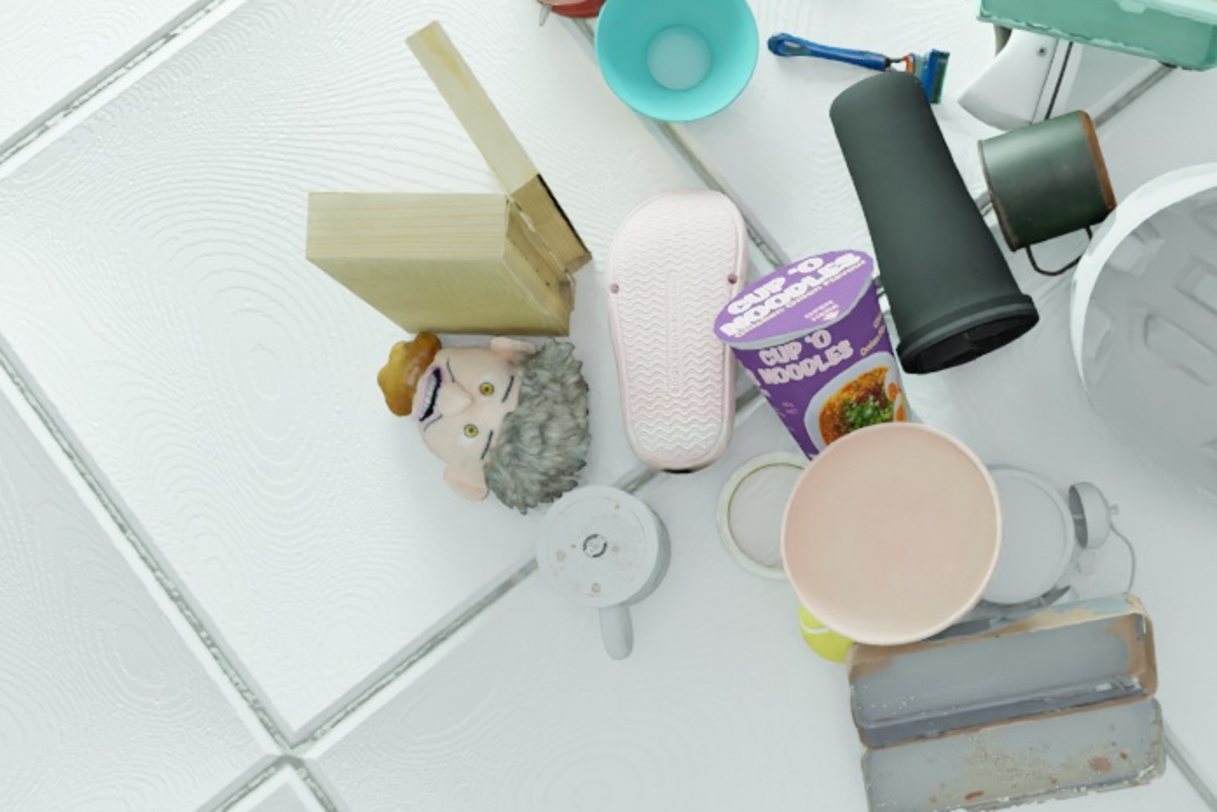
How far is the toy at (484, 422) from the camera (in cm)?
116.3
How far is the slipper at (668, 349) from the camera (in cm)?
117.8
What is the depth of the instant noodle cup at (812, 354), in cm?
112.9
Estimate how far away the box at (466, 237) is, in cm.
109.2
